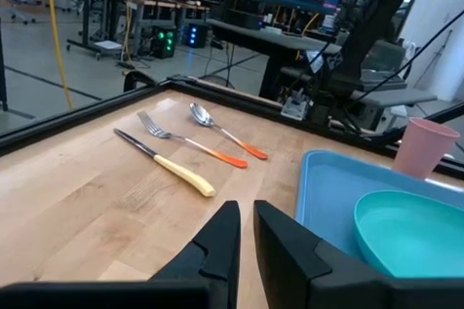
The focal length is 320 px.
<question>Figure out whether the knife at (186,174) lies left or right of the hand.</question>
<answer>The answer is left.</answer>
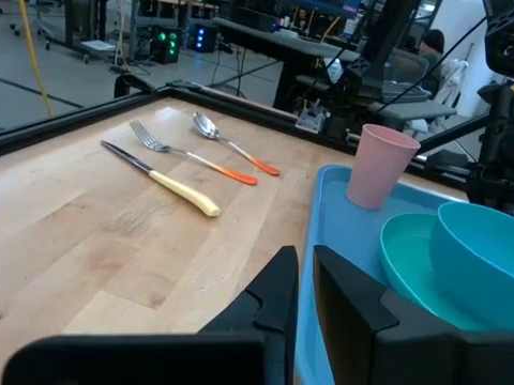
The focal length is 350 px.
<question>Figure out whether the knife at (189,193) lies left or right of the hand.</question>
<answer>The answer is left.</answer>
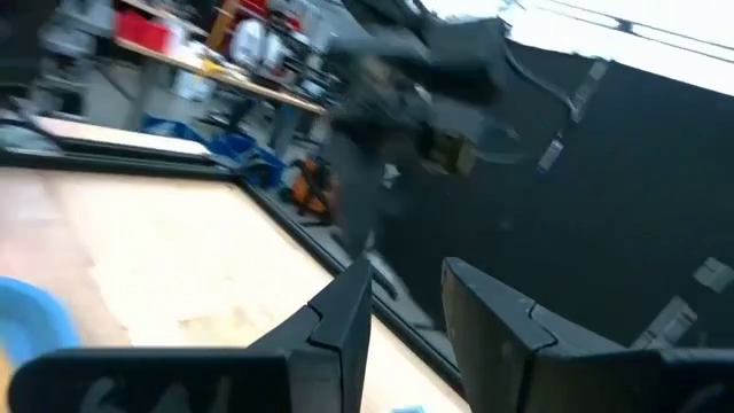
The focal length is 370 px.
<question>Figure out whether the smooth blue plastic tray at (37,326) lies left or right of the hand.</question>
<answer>The answer is left.</answer>
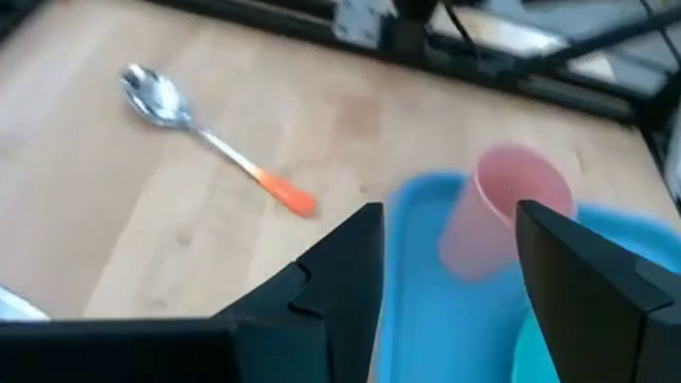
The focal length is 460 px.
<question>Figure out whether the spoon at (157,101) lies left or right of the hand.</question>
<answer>The answer is left.</answer>
